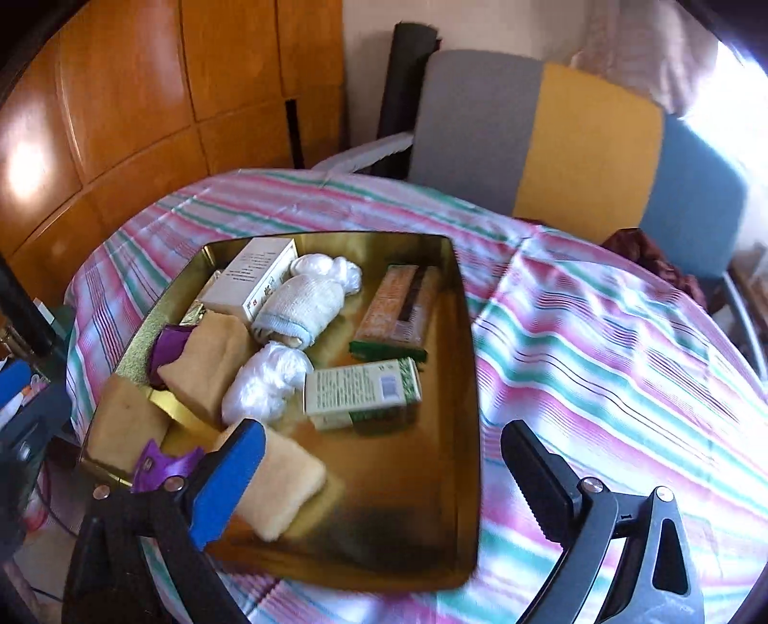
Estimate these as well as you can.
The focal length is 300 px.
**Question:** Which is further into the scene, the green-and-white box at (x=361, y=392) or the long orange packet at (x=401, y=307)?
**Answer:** long orange packet

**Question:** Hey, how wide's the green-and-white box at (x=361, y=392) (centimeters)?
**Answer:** 3.5

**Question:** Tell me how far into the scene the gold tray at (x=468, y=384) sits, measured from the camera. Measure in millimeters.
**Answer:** 175

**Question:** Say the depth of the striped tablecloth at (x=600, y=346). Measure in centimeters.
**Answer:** 24.1

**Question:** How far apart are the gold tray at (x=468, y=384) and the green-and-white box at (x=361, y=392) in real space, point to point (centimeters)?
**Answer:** 6.5

